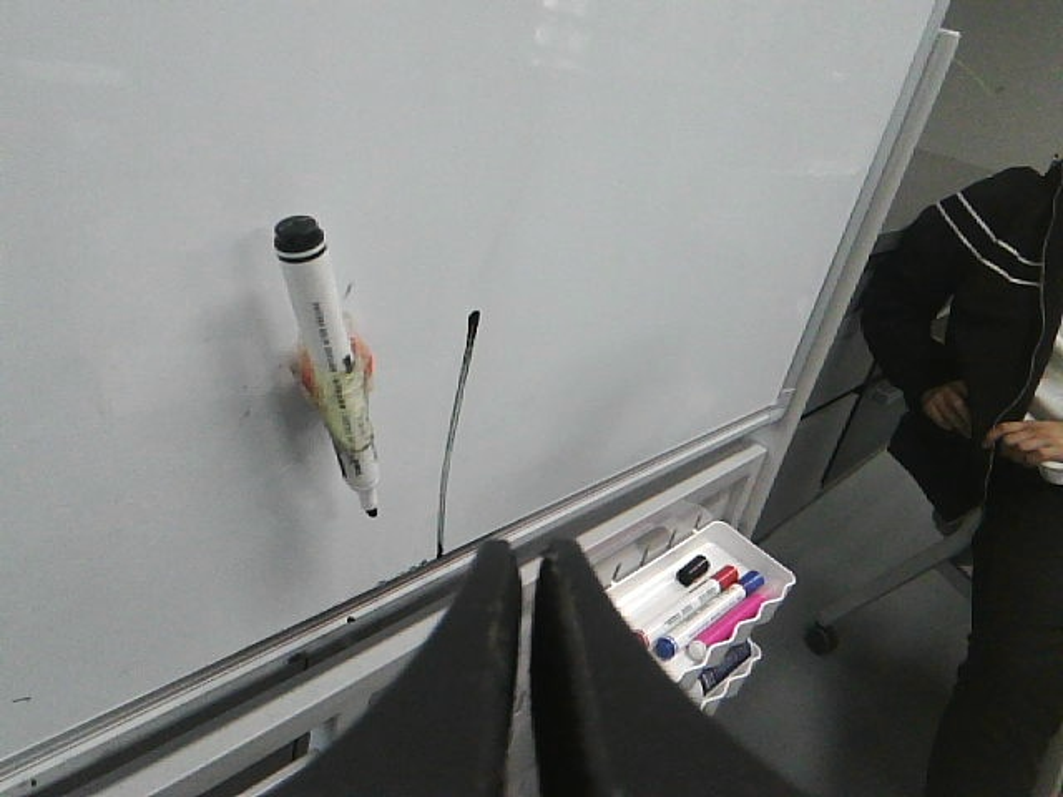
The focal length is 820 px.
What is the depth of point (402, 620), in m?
0.43
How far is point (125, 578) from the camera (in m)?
0.28
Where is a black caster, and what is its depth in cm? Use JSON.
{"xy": [821, 638], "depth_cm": 173.7}
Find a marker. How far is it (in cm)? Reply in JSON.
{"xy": [341, 397], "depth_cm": 28.1}
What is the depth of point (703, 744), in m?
0.07
